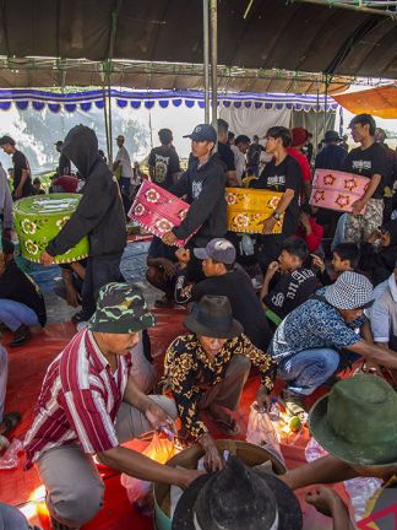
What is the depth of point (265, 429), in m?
2.941
